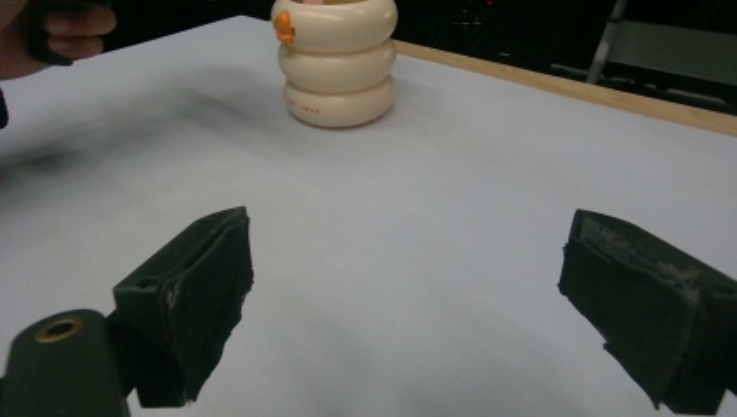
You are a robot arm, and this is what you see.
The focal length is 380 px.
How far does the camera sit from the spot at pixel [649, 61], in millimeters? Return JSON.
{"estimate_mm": 1373}

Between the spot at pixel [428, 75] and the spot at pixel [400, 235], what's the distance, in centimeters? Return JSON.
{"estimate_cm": 25.6}

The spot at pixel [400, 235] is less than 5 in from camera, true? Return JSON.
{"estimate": false}

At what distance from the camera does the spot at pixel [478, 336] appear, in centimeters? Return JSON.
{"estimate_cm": 18.1}

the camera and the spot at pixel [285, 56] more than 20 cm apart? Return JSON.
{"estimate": true}

